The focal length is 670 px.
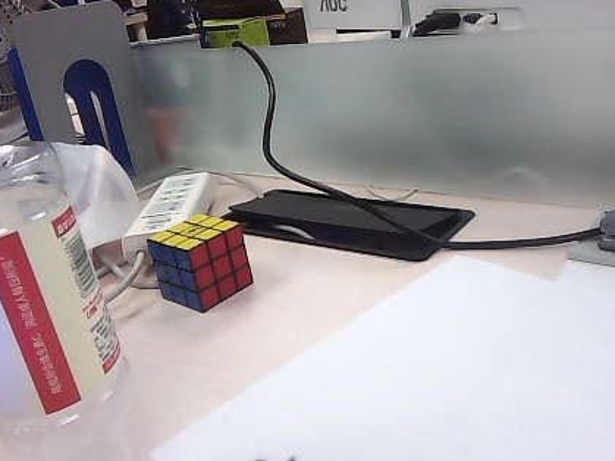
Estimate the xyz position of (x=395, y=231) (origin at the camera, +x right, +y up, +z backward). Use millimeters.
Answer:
(80, -1, -606)

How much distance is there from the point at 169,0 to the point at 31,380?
0.844 metres

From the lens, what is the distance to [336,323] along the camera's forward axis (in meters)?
0.503

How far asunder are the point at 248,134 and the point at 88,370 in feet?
1.884

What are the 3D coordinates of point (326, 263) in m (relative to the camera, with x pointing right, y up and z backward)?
(0.017, -0.030, -0.597)

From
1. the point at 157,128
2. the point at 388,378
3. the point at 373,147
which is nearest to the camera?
the point at 388,378

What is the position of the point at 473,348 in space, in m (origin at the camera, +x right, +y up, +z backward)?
(0.111, -0.079, -0.443)

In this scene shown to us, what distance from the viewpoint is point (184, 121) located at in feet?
2.980

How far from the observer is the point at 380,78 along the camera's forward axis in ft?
2.277

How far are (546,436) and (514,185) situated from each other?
34.1cm

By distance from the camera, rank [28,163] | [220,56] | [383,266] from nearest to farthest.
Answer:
[28,163] < [383,266] < [220,56]

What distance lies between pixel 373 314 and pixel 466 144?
0.817 feet

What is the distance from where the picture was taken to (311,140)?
2.590ft

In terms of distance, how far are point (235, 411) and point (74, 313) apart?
16.8 centimetres

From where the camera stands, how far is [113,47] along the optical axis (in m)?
0.884

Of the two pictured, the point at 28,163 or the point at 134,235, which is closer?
the point at 28,163

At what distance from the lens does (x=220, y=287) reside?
22.14 inches

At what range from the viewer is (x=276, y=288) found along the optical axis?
57.2cm

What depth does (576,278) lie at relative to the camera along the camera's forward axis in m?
0.502

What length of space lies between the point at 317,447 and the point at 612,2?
0.523m

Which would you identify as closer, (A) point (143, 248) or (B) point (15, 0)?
(A) point (143, 248)

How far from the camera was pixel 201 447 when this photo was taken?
0.404m
